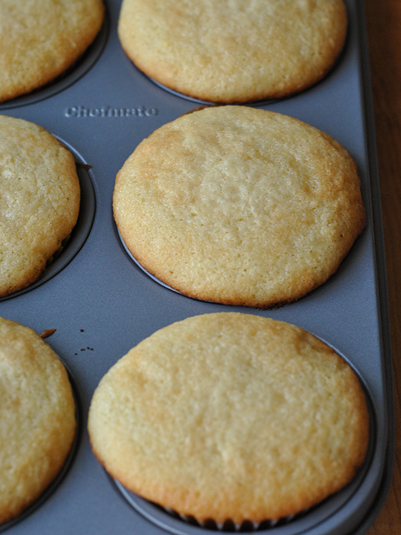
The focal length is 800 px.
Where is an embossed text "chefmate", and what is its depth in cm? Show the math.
Position in the image: (109, 112)
Opposite edges: (64, 112), (158, 112)
Span in the image = 158 - 64 = 94 px
Physical span ≈ 3.2 cm
Depth = focal length × physical span / span in the image = 800 × 3.2 / 94 = 27.2 cm
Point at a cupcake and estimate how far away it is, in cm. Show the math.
Position in the image: (230, 419)
Opposite edges: (90, 415), (367, 423)
Span in the image = √((367 - 90)² + (423 - 415)²) = 277 px
Physical span ≈ 7.3 cm
Depth = focal length × physical span / span in the image = 800 × 7.3 / 277 = 21.1 cm
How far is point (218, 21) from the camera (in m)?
0.281
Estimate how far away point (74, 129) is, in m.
0.272
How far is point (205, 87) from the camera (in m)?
0.273
